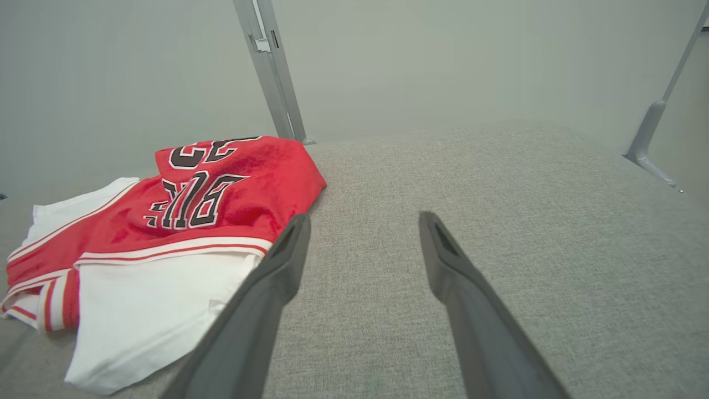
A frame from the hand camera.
Estimate how far the point at (325,320) lies from the point at (332,105) in the physical scene. I need it in centimetres. Return JSON.
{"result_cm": 56.5}

Estimate how far the point at (540,41) lies from the point at (474,183) in the physical scene. I need it in centimetres. Return JSON.
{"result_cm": 50.2}

Estimate how far the point at (162,348) lies from the point at (92,214) in the physical scene. I need it in centimetres. Return JSON.
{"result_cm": 25.9}

Quick one: depth of the point at (474,183), in centimetres? Return JSON.
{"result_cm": 28.6}

How far back is the point at (332,105) relative to the point at (162,348), as seen by the camera, in centimetres? Return JSON.
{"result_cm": 48.7}

Estimate the distance between the camera and the point at (92,214). I need it in centimetres. Return JSON.
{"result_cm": 32.3}

So how far away from us is the point at (325,320) in this picture, in centimetres? Return JSON.
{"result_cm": 18.7}

